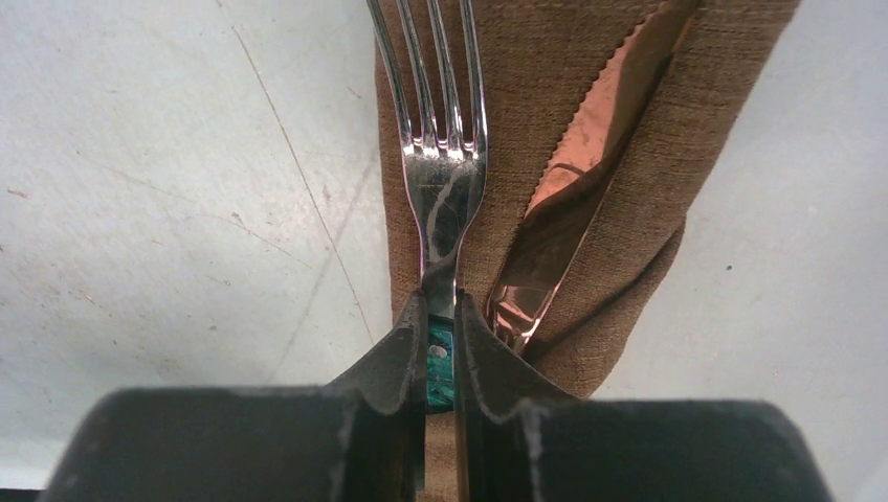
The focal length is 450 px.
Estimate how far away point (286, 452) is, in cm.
3.0
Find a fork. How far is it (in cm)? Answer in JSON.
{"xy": [442, 159], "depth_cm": 12.4}
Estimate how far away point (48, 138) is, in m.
0.159
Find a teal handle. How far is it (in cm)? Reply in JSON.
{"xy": [442, 332], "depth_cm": 14.4}
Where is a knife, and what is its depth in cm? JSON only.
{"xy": [581, 167], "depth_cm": 12.5}
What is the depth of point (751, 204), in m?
0.143
